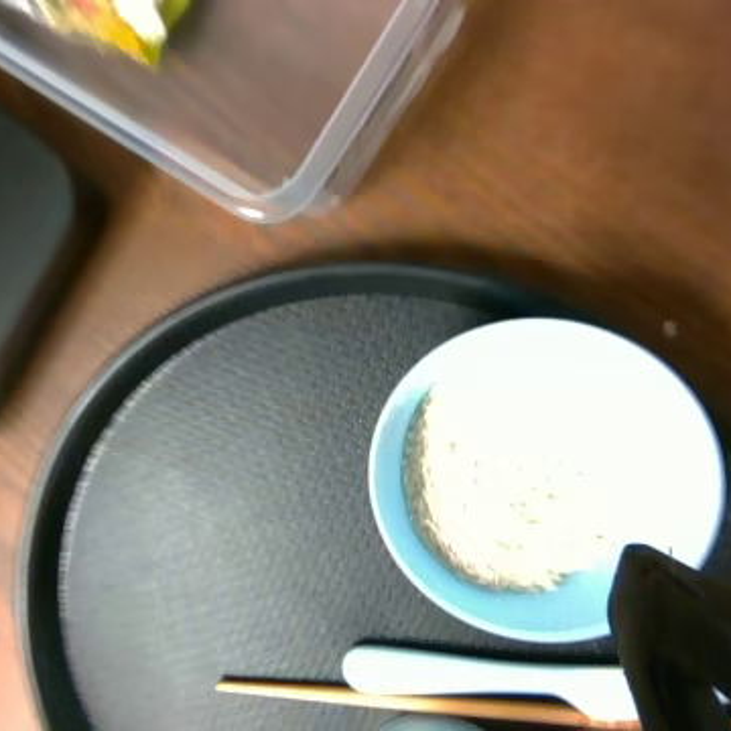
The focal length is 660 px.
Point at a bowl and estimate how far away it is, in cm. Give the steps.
Position in the image: (604, 415)
Opposite edges: (406, 574), (680, 377)
Apparent size = √((680 - 406)² + (574 - 377)²) = 337 px
True size ≈ 12.7 cm
Distance = focal length · true size / apparent size = 660 · 12.7 / 337 = 24.9 cm
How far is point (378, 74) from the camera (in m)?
0.204
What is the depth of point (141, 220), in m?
0.328
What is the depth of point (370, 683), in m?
0.310
